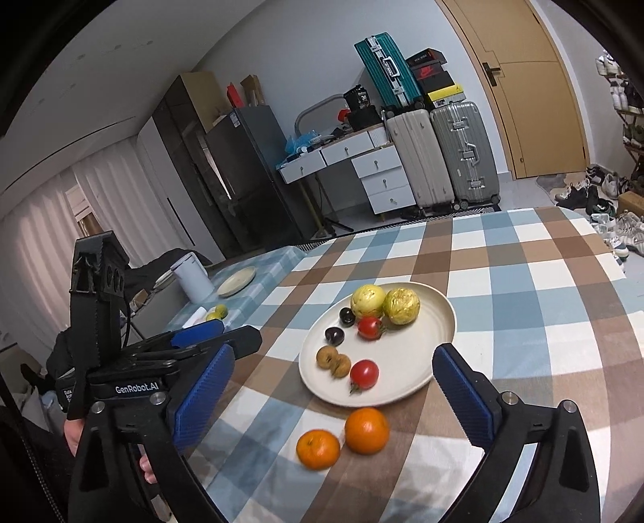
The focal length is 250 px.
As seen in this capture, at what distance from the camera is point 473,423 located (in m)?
0.067

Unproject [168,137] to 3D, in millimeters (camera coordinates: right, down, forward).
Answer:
(-2022, -1716, 2153)

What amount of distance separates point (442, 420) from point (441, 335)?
0.105 meters

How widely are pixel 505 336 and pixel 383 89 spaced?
5.869ft

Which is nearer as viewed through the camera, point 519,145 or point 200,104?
point 519,145

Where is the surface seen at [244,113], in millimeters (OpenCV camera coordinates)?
(-805, -1483, 1764)

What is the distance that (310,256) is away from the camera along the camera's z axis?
673mm

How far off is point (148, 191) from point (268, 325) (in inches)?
145.43

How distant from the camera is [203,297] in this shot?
110.1 cm

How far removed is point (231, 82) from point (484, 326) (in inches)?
115.82

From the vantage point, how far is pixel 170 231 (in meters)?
3.069

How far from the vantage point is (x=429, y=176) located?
1.576 metres

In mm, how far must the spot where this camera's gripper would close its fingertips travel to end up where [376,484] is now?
150

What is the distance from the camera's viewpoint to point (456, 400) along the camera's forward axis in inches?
3.32

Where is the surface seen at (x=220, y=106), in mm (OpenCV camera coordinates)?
(-1268, -1923, 2067)

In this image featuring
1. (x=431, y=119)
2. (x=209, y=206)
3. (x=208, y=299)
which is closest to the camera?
(x=208, y=299)

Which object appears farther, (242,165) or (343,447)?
(242,165)

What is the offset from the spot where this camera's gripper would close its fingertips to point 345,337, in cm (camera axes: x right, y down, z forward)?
(1.5, 4.7, 21.0)

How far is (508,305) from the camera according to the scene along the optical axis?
10.01 inches

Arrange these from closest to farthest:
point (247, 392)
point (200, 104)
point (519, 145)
point (247, 392)
point (519, 145)
point (200, 104)

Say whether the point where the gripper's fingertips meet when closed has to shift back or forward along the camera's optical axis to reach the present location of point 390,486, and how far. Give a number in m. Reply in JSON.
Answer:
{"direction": "forward", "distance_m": 0.020}

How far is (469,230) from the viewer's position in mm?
437

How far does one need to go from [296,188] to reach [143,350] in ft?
7.533

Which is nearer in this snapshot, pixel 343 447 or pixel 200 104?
pixel 343 447

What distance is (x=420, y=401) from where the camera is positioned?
0.700 ft

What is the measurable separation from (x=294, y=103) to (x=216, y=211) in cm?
152.3

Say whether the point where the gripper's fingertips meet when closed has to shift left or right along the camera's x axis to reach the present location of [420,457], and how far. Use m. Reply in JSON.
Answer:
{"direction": "right", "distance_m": 0.075}
